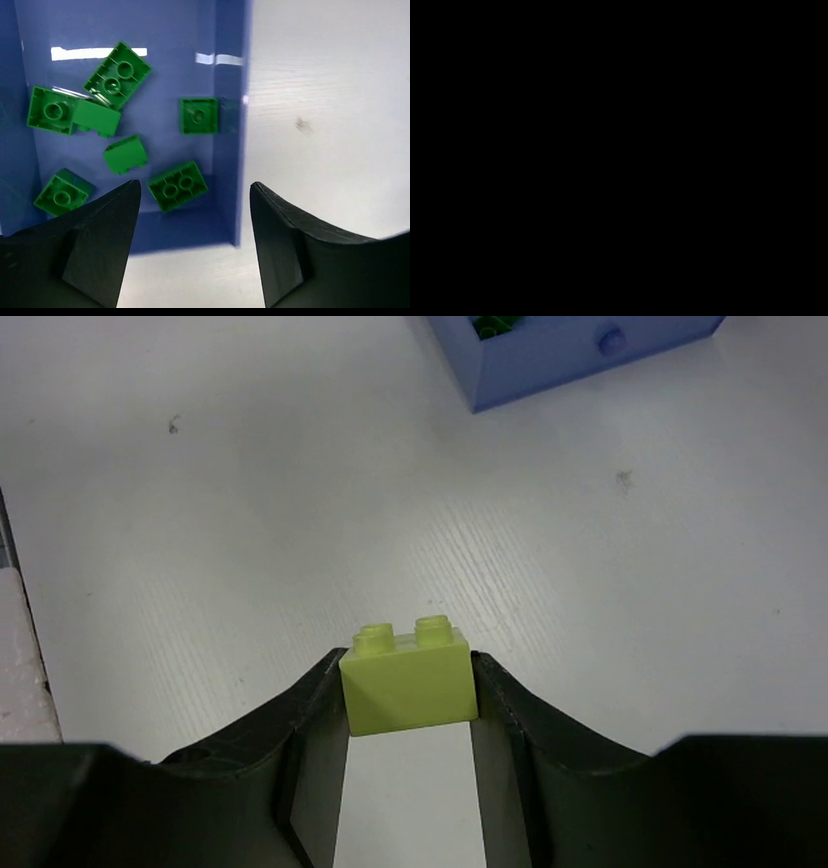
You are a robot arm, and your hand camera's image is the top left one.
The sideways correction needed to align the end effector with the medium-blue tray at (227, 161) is 2.6 cm right.
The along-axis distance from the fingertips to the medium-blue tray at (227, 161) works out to 4.7 cm.
